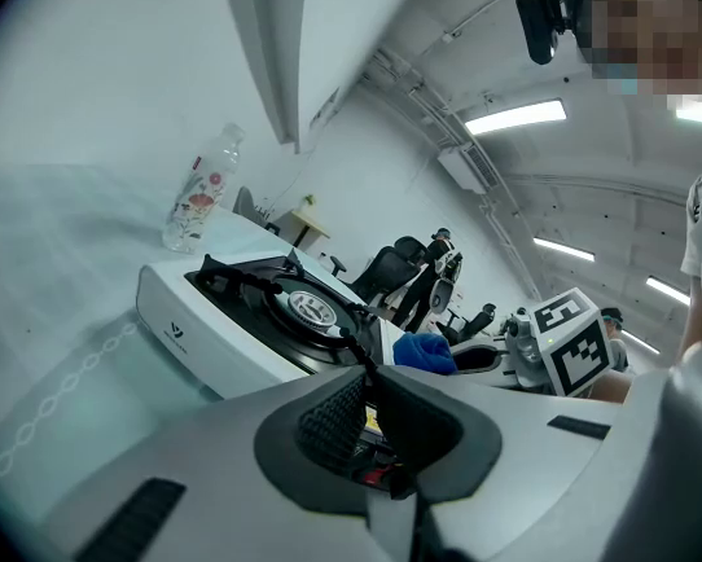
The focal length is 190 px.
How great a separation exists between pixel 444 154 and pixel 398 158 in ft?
2.544

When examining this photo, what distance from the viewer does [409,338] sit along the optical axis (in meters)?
0.197

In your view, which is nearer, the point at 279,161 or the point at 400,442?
the point at 400,442

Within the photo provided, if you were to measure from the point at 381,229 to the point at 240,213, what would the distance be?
242.5 centimetres

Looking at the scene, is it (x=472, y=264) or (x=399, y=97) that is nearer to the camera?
(x=399, y=97)

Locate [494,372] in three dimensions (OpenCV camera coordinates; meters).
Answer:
(0.138, 0.092, 0.154)

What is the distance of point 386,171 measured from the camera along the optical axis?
2.855 m

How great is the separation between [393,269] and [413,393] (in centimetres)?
143.4

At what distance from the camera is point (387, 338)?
0.975 feet

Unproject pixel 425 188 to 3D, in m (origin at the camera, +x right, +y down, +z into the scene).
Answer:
(1.302, -1.642, 3.088)

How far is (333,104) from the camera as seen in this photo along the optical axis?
1960 millimetres

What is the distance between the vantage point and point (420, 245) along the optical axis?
139.6cm

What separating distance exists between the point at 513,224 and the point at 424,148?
2.534 meters

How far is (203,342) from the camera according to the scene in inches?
5.05

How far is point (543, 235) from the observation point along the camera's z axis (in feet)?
10.491

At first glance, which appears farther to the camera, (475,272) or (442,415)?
(475,272)

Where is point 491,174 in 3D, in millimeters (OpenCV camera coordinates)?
(2225, -1707, 2412)

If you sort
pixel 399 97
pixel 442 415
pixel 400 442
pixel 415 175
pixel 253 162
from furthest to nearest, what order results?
1. pixel 415 175
2. pixel 399 97
3. pixel 253 162
4. pixel 400 442
5. pixel 442 415

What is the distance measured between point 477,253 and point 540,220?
1.637 m

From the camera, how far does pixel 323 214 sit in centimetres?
289.1

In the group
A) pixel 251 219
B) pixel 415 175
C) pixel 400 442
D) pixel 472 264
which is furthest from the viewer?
pixel 472 264

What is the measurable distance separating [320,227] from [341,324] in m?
2.727

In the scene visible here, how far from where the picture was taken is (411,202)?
10.250ft
